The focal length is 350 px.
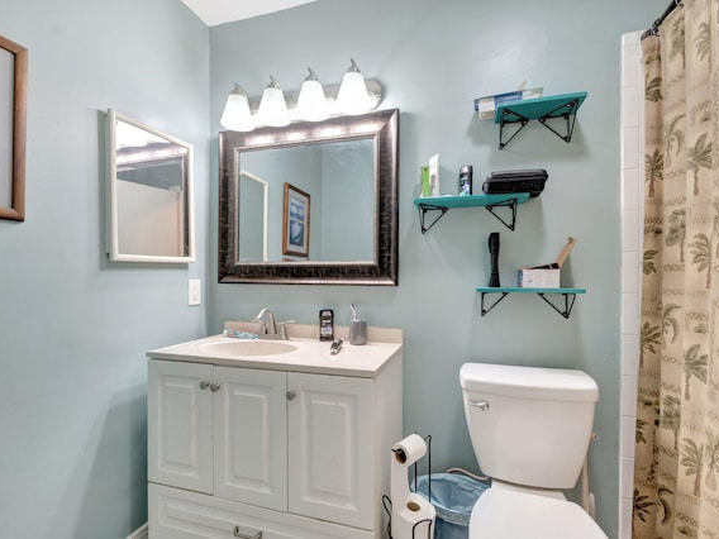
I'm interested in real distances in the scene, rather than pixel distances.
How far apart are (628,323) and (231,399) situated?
1.50 metres

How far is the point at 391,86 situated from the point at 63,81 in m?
1.24

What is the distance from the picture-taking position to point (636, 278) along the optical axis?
1302 millimetres

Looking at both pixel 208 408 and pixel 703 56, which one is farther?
pixel 208 408

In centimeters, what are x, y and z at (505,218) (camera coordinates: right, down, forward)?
(60, -21, 144)

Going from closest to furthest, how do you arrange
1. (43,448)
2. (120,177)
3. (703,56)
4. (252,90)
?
(703,56) → (43,448) → (120,177) → (252,90)

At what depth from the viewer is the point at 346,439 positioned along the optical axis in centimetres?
115

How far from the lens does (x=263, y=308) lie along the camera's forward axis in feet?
5.78

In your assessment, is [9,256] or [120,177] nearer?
[9,256]

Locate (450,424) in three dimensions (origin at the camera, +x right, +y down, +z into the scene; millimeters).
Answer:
(388, 664, 1488)

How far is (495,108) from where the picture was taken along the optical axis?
136cm

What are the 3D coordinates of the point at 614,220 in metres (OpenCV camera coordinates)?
(0.98, -0.19, 1.33)

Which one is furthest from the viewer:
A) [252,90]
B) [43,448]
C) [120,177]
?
[252,90]

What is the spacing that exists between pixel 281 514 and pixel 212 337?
89 cm

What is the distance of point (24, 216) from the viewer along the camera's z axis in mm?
1091

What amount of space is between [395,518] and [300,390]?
0.49 metres

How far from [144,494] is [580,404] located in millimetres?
1769

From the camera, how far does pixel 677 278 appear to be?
108 cm

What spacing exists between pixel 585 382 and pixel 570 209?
65cm

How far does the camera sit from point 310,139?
1672 millimetres

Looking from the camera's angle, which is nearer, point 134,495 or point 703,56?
point 703,56

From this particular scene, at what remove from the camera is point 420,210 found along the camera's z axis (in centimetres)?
151

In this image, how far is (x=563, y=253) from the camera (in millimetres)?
1319
